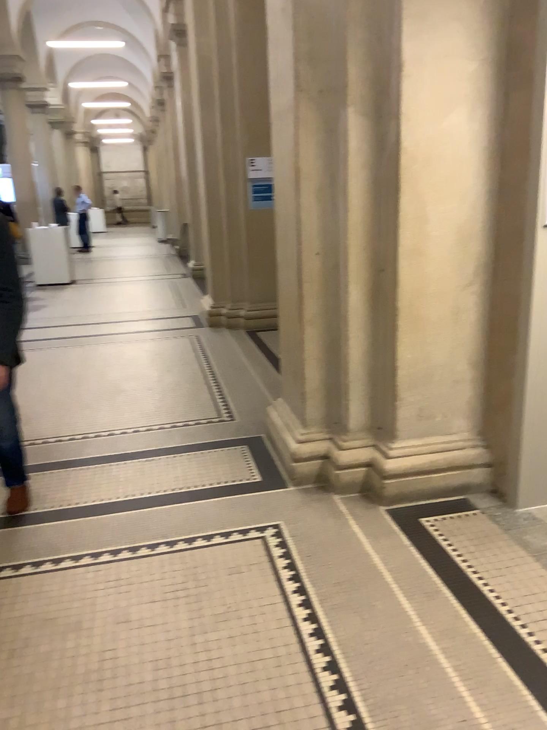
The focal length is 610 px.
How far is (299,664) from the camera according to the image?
1971 mm

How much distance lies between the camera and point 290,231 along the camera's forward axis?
116 inches

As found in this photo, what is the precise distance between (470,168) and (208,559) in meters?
2.03

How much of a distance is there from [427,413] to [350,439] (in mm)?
401

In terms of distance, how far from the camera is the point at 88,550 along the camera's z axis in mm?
2658

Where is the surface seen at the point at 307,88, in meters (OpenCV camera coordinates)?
(0.15, -1.23, 2.73)

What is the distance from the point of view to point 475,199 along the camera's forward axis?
2.71 meters

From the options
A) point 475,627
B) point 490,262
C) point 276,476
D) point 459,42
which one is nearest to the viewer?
point 475,627

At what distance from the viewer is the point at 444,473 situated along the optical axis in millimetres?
2963

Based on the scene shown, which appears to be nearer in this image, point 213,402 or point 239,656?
point 239,656

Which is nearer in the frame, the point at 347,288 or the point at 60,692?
the point at 60,692

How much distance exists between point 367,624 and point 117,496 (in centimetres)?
153

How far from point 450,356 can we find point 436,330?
152 mm

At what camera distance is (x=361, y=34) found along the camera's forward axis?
102 inches

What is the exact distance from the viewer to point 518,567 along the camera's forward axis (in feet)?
7.94

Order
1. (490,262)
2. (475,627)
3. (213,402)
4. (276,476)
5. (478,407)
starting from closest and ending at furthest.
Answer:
1. (475,627)
2. (490,262)
3. (478,407)
4. (276,476)
5. (213,402)

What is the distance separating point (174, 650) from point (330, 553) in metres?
0.79

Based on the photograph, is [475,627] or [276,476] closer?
[475,627]

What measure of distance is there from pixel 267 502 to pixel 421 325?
1135mm

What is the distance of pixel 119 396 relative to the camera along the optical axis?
4590 millimetres

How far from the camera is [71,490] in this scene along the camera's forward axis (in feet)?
10.5

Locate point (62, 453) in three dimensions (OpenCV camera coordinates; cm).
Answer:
(-128, 55, 367)

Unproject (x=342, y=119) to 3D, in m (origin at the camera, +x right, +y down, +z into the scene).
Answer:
(0.30, -1.08, 2.70)
